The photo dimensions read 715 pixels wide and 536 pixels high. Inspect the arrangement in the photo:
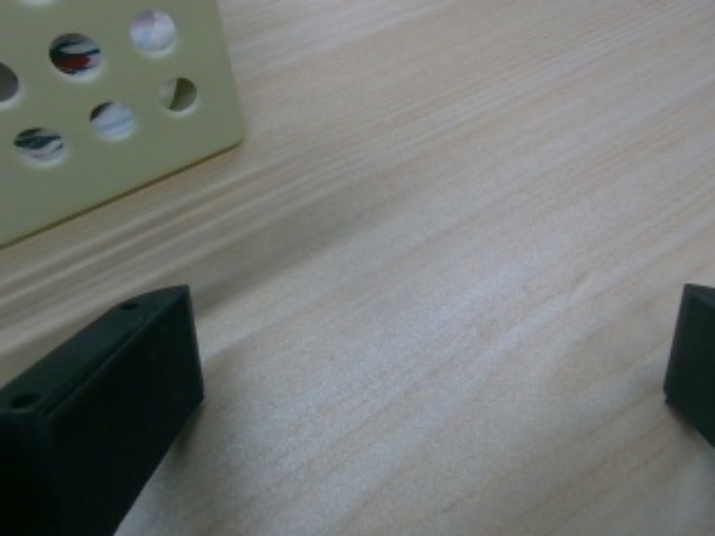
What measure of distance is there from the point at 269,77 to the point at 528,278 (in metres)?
0.101

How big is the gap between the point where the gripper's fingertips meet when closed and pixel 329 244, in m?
0.028

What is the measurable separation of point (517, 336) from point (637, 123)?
0.265 feet

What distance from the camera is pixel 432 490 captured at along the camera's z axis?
85mm

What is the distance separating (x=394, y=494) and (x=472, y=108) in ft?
0.350

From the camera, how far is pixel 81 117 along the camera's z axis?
0.342 feet

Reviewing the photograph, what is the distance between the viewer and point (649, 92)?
0.141 meters

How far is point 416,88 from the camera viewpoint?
147mm

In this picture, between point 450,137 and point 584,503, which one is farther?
point 450,137

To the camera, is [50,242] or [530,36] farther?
[530,36]

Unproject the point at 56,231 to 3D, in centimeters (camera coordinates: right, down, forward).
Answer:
(-7.2, -0.9, 12.2)

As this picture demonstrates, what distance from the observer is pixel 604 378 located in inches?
3.71

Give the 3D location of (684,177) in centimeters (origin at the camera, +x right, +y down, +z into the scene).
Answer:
(8.7, -2.4, 12.2)

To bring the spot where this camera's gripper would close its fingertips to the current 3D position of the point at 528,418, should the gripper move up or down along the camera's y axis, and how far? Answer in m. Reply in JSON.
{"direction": "down", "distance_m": 0.021}

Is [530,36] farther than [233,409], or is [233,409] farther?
[530,36]

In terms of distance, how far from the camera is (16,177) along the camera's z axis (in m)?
0.106

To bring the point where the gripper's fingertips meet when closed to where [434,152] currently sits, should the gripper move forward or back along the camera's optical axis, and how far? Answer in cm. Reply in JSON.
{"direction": "forward", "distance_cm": 1.9}

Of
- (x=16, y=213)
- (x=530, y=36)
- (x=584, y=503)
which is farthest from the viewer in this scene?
(x=530, y=36)

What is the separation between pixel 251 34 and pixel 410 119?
6.8 cm

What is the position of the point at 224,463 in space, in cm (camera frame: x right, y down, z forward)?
(-2.4, 3.6, 9.0)

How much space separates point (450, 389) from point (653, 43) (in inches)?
5.58

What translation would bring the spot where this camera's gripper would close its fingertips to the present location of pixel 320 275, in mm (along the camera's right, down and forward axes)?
(-26, -6, -1)

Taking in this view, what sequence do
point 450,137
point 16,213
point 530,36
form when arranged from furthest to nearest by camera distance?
point 530,36 → point 450,137 → point 16,213

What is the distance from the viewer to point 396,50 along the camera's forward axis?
15.8 centimetres

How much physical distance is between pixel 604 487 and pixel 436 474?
0.099 ft

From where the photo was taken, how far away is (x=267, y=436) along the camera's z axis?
92 mm

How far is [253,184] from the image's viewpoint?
0.419ft
